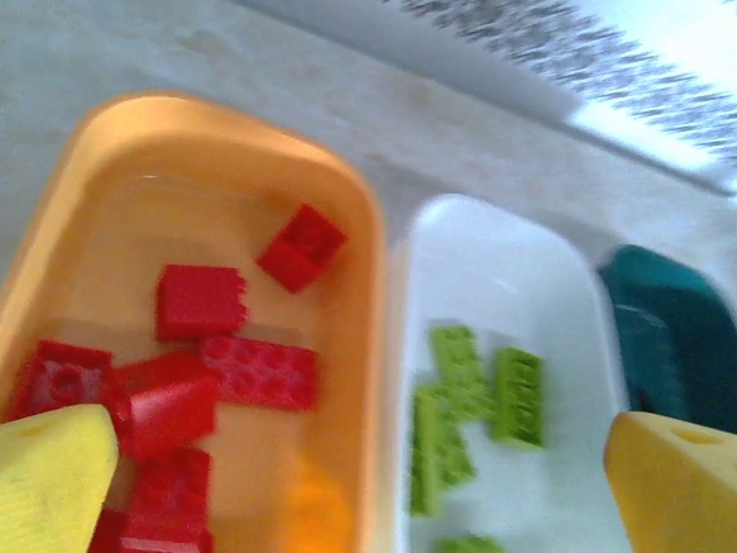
Relative to the lime green plastic brick near (517,425), which way, right or left in the camera view, is the gripper's sideways misalignment?
A) left B) right
A
If the red lego near (304,248) were nudged slightly to the right from the camera's view, would the red lego near (304,248) and the lime green plastic brick near (517,425) end up closer together or further apart?
A) closer together B) further apart
A
